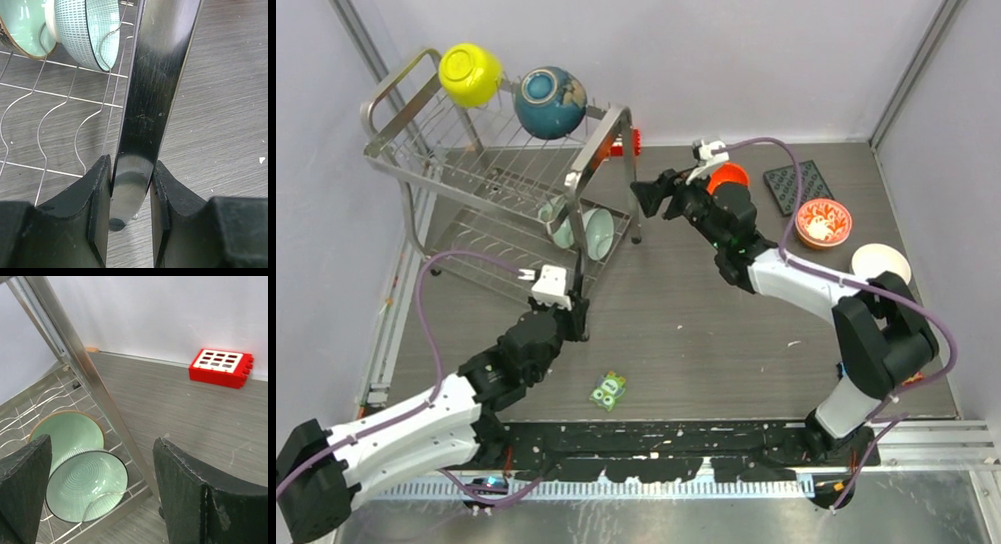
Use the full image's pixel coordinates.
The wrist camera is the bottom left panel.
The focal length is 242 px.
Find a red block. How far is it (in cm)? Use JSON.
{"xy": [221, 368], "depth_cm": 44.3}
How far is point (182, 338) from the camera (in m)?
0.511
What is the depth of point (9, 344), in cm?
69.2
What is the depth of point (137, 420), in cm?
47.5
